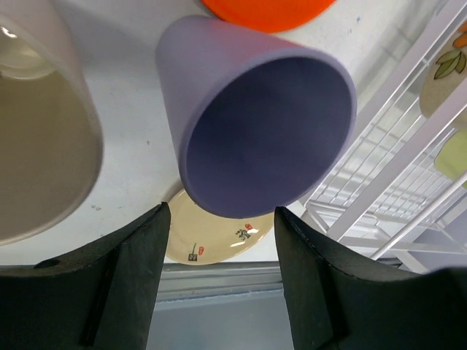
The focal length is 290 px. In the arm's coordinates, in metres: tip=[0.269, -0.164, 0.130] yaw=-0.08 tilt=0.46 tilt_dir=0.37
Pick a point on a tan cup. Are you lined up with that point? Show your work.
Tan cup: at (51, 134)
Spot straight below the gripper: (212, 194)
Error right in the image ≈ -0.070 m
Error up in the image ≈ 0.036 m
Image right, in the arm's axes = (cos(yaw), sin(yaw)) = (cos(-0.08), sin(-0.08)) = (0.997, -0.080)
Image up, in the arm's axes = (-sin(yaw), cos(yaw)) = (0.080, 0.997)
Move = error right · image right + error up · image up = -0.070 · (0.997, -0.080) + 0.036 · (0.080, 0.997) = (-0.067, 0.041) m
Target = tip + move = (0.269, -0.164) + (-0.067, 0.041) = (0.202, -0.123) m
Distance to move = √((-0.067)² + 0.041²) = 0.079 m
Lined up (within 0.02 m)? 0.079 ≥ 0.02, so no
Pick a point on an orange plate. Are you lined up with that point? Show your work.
Orange plate: at (270, 16)
Spot straight below the gripper: (212, 194)
Error right in the image ≈ 0.080 m
Error up in the image ≈ 0.069 m
Image right, in the arm's axes = (cos(yaw), sin(yaw)) = (cos(-0.08), sin(-0.08)) = (0.997, -0.080)
Image up, in the arm's axes = (-sin(yaw), cos(yaw)) = (0.080, 0.997)
Move = error right · image right + error up · image up = 0.080 · (0.997, -0.080) + 0.069 · (0.080, 0.997) = (0.085, 0.062) m
Target = tip + move = (0.269, -0.164) + (0.085, 0.062) = (0.354, -0.102) m
Distance to move = √(0.085² + 0.062²) = 0.105 m
Lined up (within 0.02 m)? 0.105 ≥ 0.02, so no
